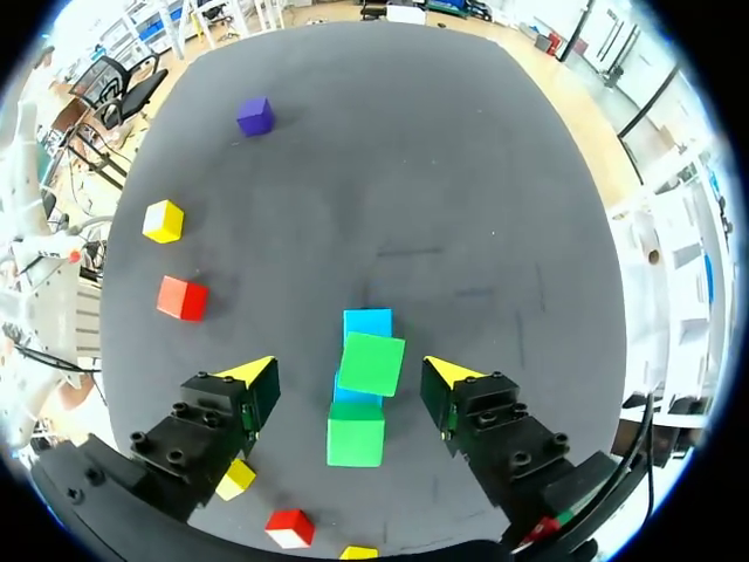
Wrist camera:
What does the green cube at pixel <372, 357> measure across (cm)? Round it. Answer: 3
